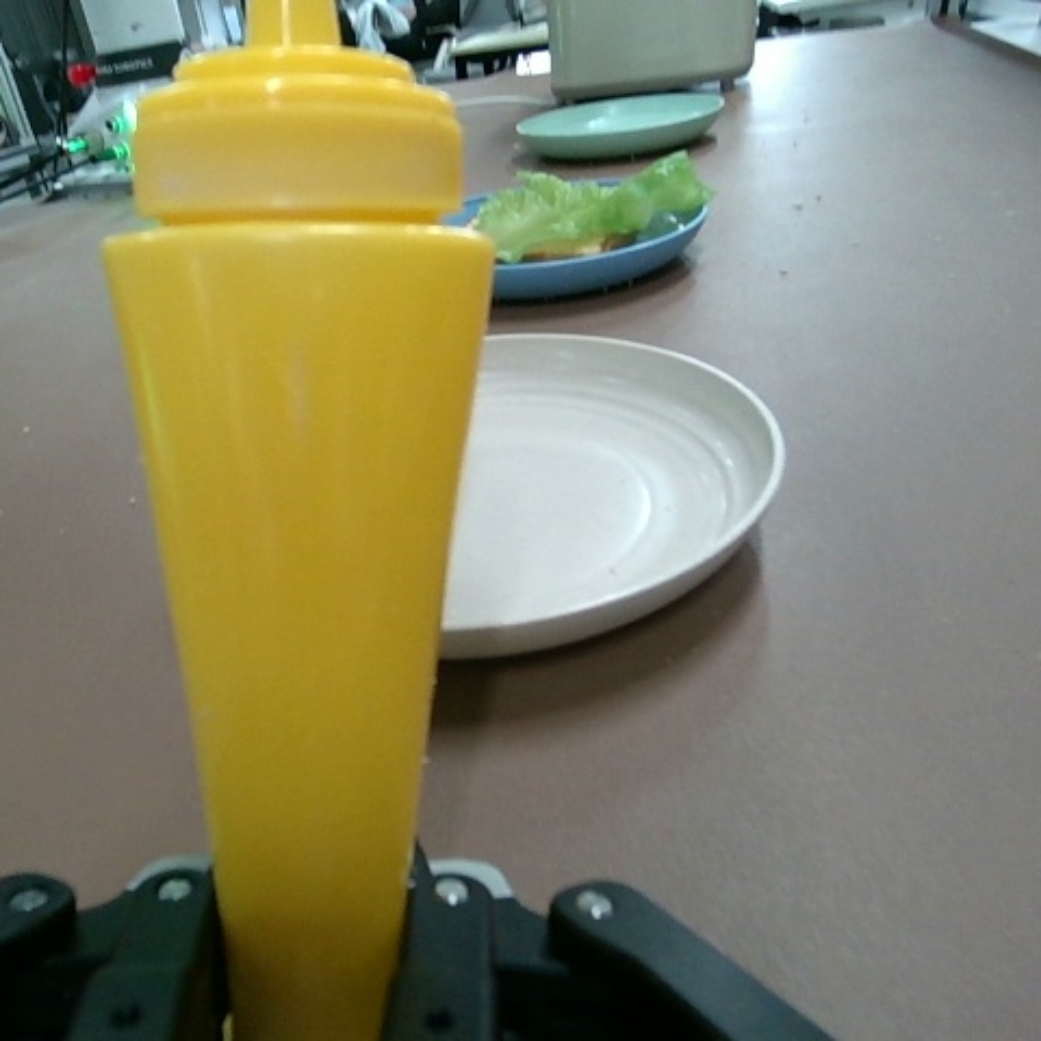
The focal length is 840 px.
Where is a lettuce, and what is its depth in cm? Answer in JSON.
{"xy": [551, 211], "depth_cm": 50.0}
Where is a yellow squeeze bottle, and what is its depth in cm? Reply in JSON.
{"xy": [300, 313], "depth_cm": 6.5}
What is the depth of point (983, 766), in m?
0.184
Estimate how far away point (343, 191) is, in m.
0.066
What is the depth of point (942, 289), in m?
0.415
